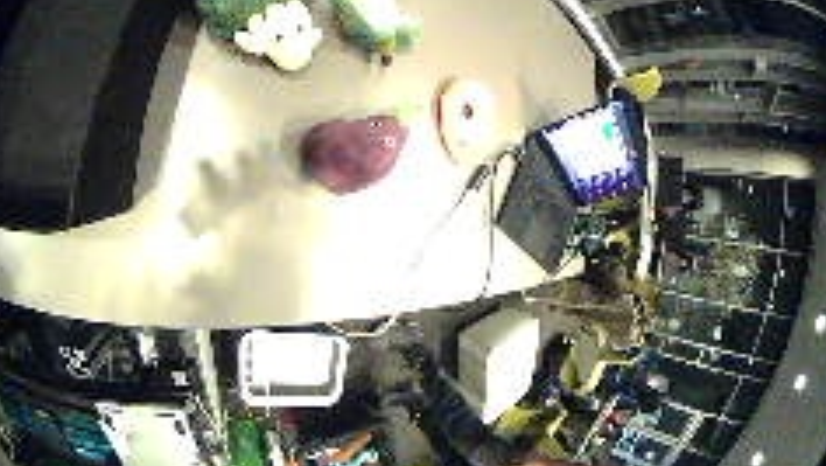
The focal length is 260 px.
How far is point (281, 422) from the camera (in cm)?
91.5
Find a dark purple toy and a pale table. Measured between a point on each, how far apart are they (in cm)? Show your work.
Dark purple toy: at (351, 152), depth ≈ 28.3 cm
Pale table: at (246, 247), depth ≈ 30.4 cm
Offset in the image plane ≈ 18.0 cm
Depth offset = 30.4 - 28.3 = 2.1 cm
Distance = √(offset in the image plane² + depth offset²) = √(18.0² + 2.1²) = 18.1 cm
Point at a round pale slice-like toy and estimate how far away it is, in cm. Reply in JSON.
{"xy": [463, 117], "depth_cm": 44.5}
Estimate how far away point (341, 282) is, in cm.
37.9
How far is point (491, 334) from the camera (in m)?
1.347
